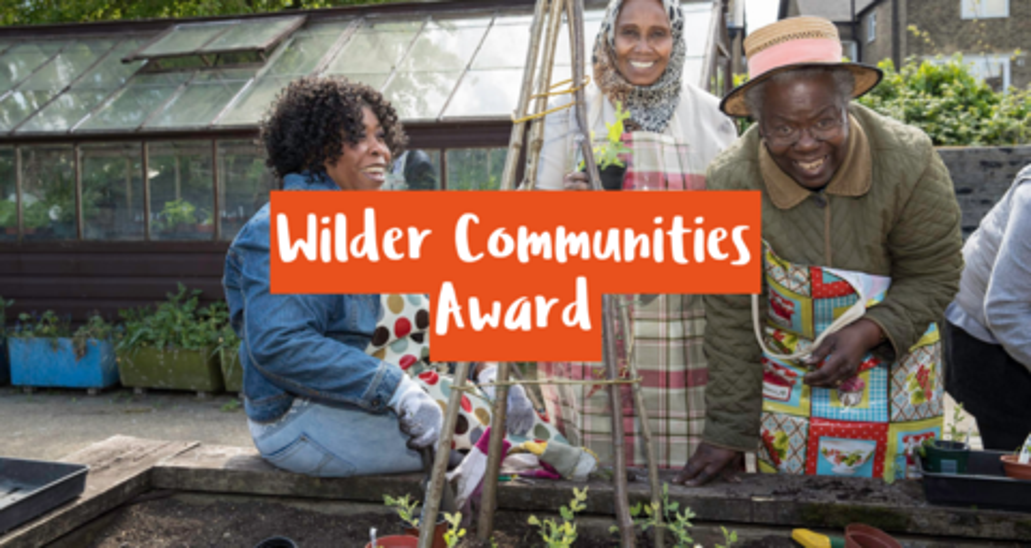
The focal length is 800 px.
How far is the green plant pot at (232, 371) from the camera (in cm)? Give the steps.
Edge pixels: (228, 350), (236, 393)
Actual size ≈ 35.7 cm
Size in the image = √((236 - 228)² + (393 - 350)²) = 44 px
Distance from the camera = focal length × actual size / size in the image = 800 × 35.7 / 44 = 649.1 cm
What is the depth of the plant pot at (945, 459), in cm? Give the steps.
Edge pixels: (922, 456), (968, 456)
Actual size ≈ 11.7 cm
Size in the image = 968 - 922 = 46 px
Distance from the camera = focal length × actual size / size in the image = 800 × 11.7 / 46 = 203.5 cm
